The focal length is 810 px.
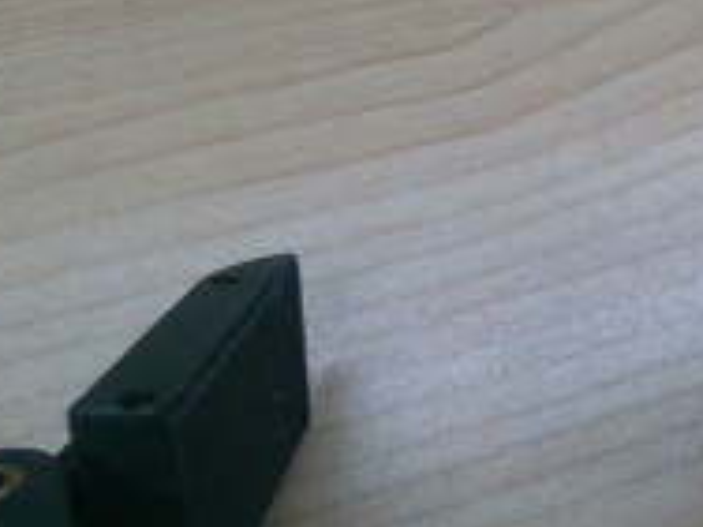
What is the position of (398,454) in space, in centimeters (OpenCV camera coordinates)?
(0.7, 2.6, 10.9)

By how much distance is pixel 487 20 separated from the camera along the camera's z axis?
0.143 metres

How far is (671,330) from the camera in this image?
0.111 metres

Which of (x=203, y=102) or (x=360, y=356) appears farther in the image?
(x=203, y=102)

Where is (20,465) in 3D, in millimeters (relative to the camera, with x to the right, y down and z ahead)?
(-26, 16, 70)

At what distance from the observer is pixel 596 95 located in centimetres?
13.3

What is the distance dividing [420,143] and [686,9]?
5.6 centimetres

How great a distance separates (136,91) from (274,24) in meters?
0.026

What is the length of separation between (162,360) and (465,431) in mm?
49

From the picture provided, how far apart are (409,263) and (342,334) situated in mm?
15

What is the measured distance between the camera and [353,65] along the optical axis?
0.142 metres

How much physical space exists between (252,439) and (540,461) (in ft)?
0.142

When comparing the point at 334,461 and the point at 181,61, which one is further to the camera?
the point at 181,61

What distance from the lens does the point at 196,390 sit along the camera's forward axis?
0.070 meters

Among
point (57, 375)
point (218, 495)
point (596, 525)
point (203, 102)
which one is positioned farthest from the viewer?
point (203, 102)

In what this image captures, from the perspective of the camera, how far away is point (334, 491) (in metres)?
0.108

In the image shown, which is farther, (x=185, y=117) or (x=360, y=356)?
(x=185, y=117)

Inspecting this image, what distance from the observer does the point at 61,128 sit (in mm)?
143

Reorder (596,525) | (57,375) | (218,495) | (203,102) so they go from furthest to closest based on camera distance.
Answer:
(203,102) → (57,375) → (596,525) → (218,495)

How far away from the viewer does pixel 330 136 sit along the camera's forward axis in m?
0.135

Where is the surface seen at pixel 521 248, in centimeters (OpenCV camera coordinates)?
(2.6, -0.2, 12.1)

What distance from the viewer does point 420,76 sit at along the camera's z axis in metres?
0.139

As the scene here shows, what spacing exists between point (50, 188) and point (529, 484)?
8.7 cm
